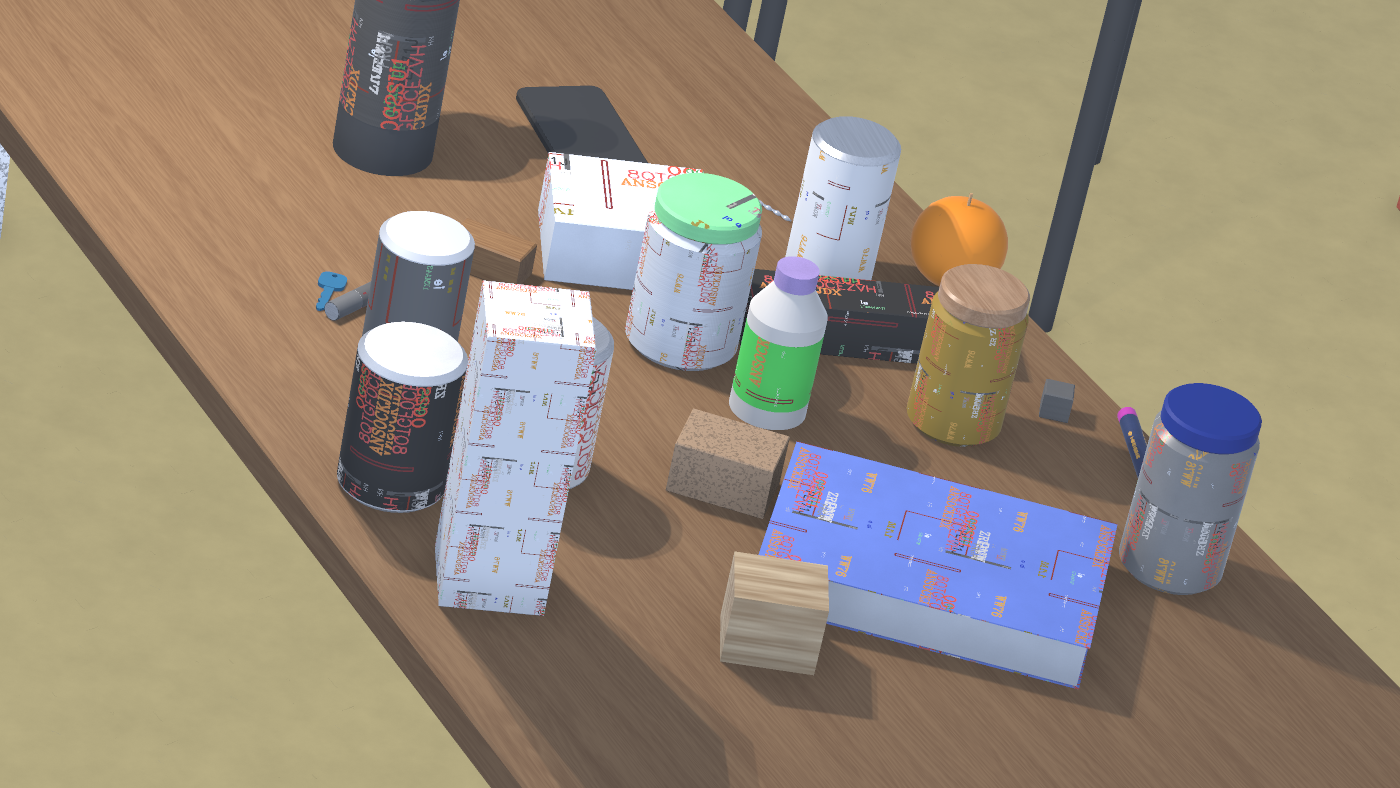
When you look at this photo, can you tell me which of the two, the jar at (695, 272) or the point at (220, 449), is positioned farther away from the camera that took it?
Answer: The point at (220, 449), it's more distant.
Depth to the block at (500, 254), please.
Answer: Roughly 3.49 m from the viewpoint.
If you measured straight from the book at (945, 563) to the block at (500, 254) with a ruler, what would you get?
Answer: Approximately 0.45 m.
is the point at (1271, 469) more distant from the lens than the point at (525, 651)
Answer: Yes
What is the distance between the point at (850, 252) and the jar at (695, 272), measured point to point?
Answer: Approximately 0.19 m.
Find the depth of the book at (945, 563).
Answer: Looks like 3.24 m.
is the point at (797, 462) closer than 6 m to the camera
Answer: Yes
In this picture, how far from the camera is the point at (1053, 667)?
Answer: I'd estimate 3.21 m.
